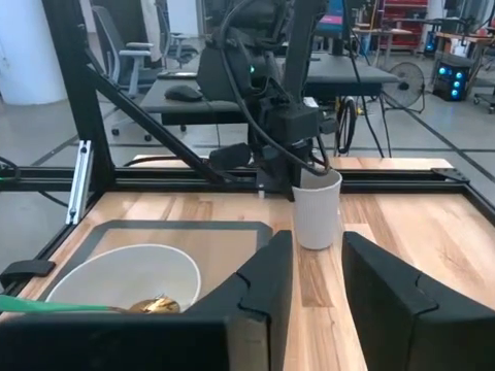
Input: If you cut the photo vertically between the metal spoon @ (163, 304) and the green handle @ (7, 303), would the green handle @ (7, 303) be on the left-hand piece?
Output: Yes.
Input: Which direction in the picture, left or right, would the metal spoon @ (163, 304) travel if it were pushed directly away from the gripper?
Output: Left.
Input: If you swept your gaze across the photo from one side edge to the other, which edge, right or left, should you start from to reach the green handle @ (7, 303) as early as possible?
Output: Left.
